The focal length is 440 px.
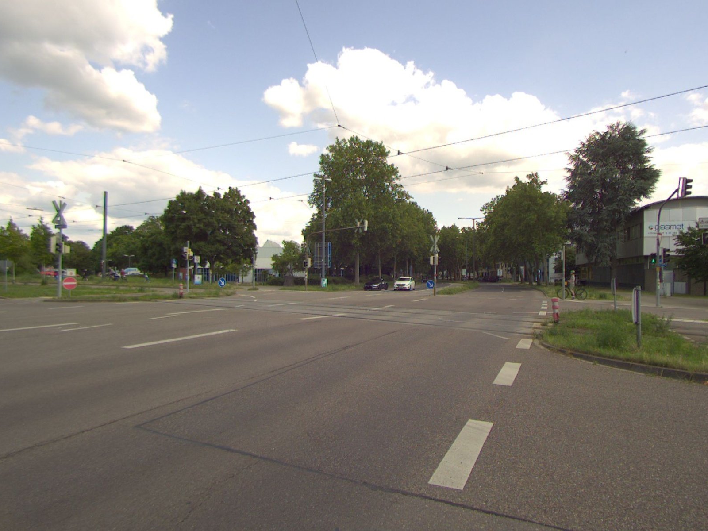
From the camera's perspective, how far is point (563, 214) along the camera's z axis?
1802 inches

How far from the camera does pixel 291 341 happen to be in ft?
28.8

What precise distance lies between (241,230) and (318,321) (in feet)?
160

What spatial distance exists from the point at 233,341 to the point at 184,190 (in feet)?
181

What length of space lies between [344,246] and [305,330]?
51.5 m

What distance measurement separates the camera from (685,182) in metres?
19.2

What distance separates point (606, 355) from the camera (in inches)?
269

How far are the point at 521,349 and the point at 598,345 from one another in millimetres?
1301

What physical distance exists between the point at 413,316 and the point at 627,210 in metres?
47.4

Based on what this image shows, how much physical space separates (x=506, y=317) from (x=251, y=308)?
9115 millimetres

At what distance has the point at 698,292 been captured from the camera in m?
32.7

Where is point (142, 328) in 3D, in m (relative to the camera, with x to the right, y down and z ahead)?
(-4.98, 1.44, 10.51)

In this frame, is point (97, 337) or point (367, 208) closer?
point (97, 337)

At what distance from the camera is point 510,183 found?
49.5 meters

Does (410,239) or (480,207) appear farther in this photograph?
(480,207)

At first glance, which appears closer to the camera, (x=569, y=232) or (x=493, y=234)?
(x=569, y=232)

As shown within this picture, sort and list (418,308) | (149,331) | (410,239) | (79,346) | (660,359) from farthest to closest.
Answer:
1. (410,239)
2. (418,308)
3. (149,331)
4. (79,346)
5. (660,359)

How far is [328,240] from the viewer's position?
187ft

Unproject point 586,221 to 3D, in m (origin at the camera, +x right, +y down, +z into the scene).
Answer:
(25.88, -4.78, 47.44)

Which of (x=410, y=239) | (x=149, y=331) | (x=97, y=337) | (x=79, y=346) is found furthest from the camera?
(x=410, y=239)

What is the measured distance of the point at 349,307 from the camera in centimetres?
1764

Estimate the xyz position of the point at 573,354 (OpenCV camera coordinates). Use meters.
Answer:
(3.80, 1.48, 7.36)

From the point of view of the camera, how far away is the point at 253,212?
62802mm
